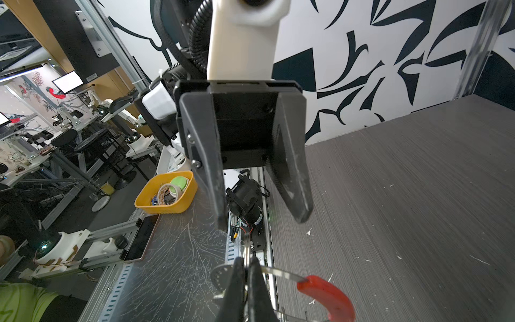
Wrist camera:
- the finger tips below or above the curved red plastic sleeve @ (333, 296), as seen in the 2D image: above
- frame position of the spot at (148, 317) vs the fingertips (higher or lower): lower
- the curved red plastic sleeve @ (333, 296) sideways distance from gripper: right: 5.6 centimetres
